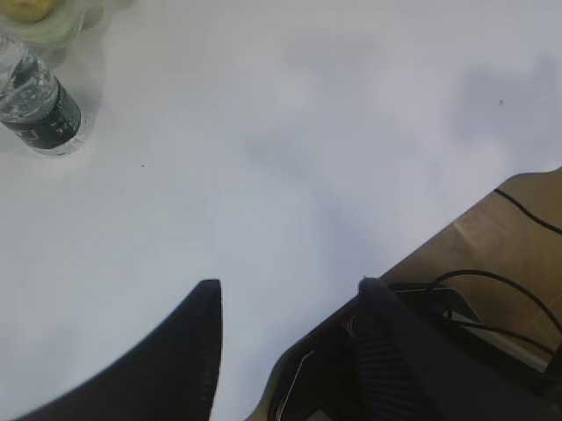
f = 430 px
**How much distance separates the camera from pixel (320,392) (cm)? No need to be exact.**
97 cm

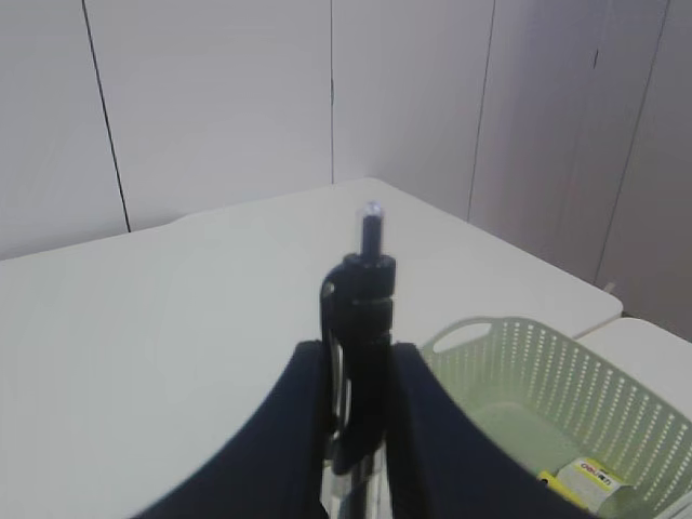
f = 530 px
**How much distance separates the camera from pixel (520,389) (cm)? No need to be exact.**
53 cm

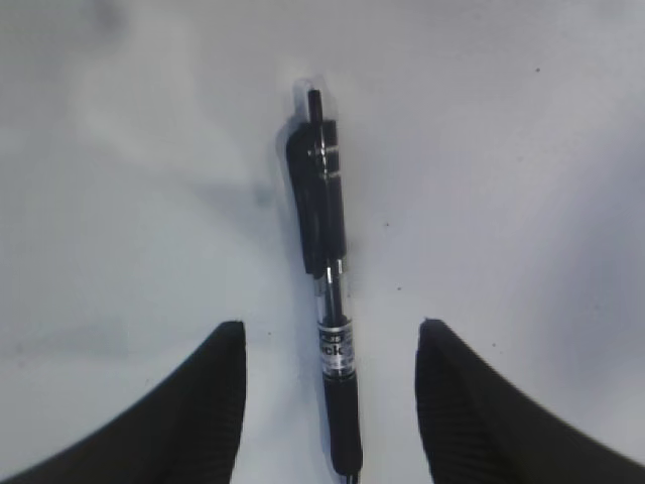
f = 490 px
**How much distance separates the camera from pixel (614,279) (cm)? No need to be exact.**
17 cm

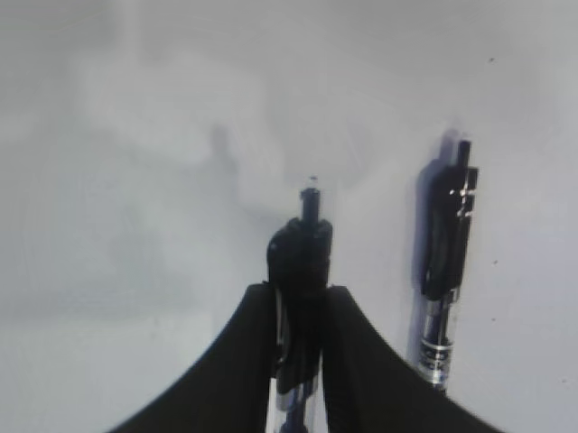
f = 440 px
**How much distance separates the camera from pixel (284,260) (cm)? No need to be exact.**
11 cm

